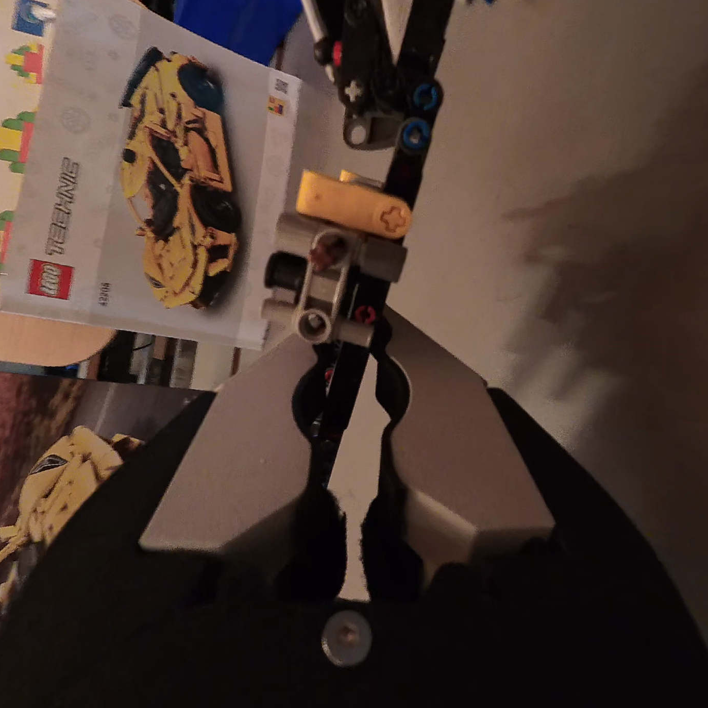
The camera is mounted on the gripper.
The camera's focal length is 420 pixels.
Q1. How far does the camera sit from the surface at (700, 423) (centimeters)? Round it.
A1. 12

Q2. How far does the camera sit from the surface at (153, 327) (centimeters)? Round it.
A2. 34

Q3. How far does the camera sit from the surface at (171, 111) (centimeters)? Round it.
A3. 35

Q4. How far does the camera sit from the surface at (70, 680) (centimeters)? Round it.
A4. 5

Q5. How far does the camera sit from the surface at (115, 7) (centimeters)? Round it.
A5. 33

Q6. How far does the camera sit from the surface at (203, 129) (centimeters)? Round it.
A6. 36

